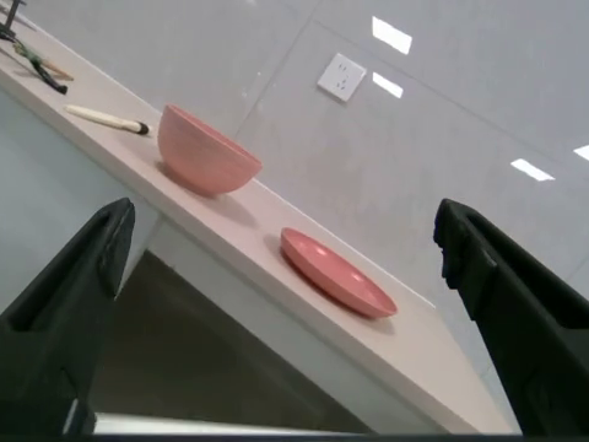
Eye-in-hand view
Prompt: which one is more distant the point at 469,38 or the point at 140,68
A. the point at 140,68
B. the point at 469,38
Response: A

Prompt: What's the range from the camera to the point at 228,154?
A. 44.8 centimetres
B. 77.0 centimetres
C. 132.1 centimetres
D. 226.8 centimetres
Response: A

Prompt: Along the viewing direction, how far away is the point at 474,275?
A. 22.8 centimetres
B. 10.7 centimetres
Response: B

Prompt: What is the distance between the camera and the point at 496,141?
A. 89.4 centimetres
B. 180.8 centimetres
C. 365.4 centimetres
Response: A

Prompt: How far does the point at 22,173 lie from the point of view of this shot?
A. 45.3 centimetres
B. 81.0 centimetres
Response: A

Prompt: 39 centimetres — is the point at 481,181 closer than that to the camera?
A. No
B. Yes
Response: A

